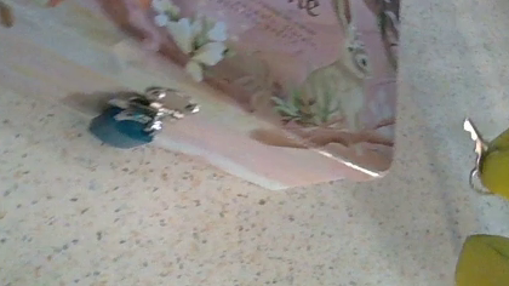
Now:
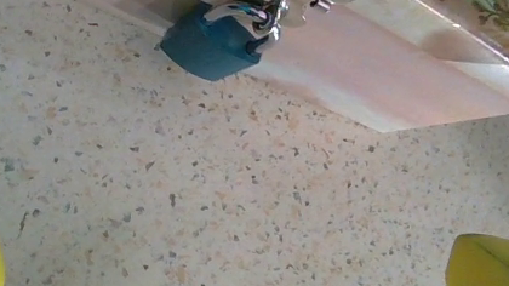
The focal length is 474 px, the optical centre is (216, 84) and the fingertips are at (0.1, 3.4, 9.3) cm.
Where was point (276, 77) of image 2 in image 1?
[179, 150]
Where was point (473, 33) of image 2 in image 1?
[276, 130]
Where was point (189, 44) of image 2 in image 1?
[108, 130]
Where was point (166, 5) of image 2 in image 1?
[95, 106]
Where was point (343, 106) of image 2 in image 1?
[234, 170]
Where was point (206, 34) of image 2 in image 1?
[117, 126]
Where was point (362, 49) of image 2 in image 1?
[223, 136]
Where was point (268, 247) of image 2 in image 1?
[170, 272]
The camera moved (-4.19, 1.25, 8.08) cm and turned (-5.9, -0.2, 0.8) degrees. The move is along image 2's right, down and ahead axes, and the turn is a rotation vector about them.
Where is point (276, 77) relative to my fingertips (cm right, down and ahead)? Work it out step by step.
Same point in image 1: (179, 150)
Lens distortion: small
With the camera's turn undone = (179, 150) rotated by (5.9, 0.2, -0.8) degrees = (182, 101)
Parallax in x = 182 - 276 = -94 px
Pixels from centre = 182 - 216 = -34 px
Depth = (focal length * move right - pixels from centre * move ahead) / parallax = (474 * (-4.19) - (-34) * 8.08) / (-94) = (-1986.06 - (-274.72)) / (-94) = -1711.34 / (-94) = 18.2 cm
Right of the camera = (x - centre x) * depth / focal length = (276 - 216) * 18.2 / 474 = 2.3 cm
Down from the camera = (y - centre y) * depth / focal length = (77 - 84) * 18.2 / 474 = -0.3 cm
Offset = (right, down, depth) - fingertips = (2.3, -0.3, 18.2) - (0.1, 3.4, 9.3) = (2.2, -3.7, 8.9) cm
Is that point where the fingertips would close? no
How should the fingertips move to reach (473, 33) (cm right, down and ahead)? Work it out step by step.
Same point in image 1: (276, 130)
Lens distortion: small
With the camera's turn undone = (276, 130) rotated by (5.9, 0.2, -0.8) degrees = (278, 80)
Parallax in x = 278 - 473 = -195 px
Pixels from centre = 278 - 216 = 62 px
Depth = (focal length * move right - pixels from centre * move ahead) / parallax = (474 * (-4.19) - 62 * 8.08) / (-195) = (-1986.06 - 500.96) / (-195) = -2487.02 / (-195) = 12.8 cm
Right of the camera = (x - centre x) * depth / focal length = (473 - 216) * 12.8 / 474 = 6.9 cm
Down from the camera = (y - centre y) * depth / focal length = (33 - 84) * 12.8 / 474 = -1.4 cm
Offset = (right, down, depth) - fingertips = (6.9, -1.4, 12.8) - (0.1, 3.4, 9.3) = (6.8, -4.8, 3.5) cm
Is that point where the fingertips would close? no
